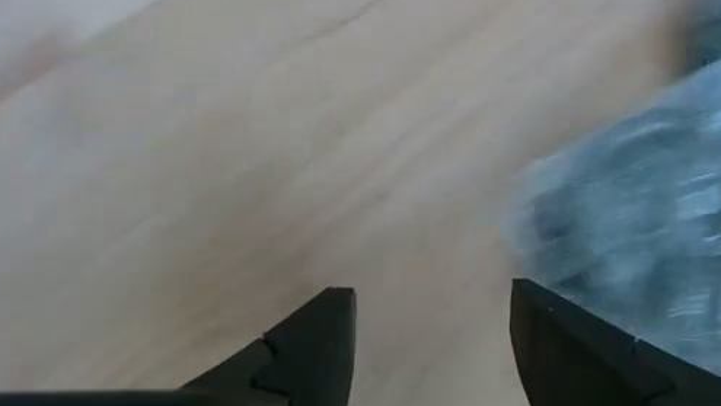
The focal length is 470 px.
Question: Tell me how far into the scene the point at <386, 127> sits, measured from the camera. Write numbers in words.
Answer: one hundred twenty-one millimetres

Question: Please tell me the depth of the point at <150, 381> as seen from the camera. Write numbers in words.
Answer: one hundred seven millimetres

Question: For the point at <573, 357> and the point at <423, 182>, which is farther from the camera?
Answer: the point at <423, 182>

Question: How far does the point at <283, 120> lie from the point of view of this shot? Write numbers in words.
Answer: one hundred fourteen millimetres

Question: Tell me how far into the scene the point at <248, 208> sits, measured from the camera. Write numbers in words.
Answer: one hundred twelve millimetres

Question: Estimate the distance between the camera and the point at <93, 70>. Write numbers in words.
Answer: one hundred three millimetres

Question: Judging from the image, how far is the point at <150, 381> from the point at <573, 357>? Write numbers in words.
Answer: eighty-nine millimetres

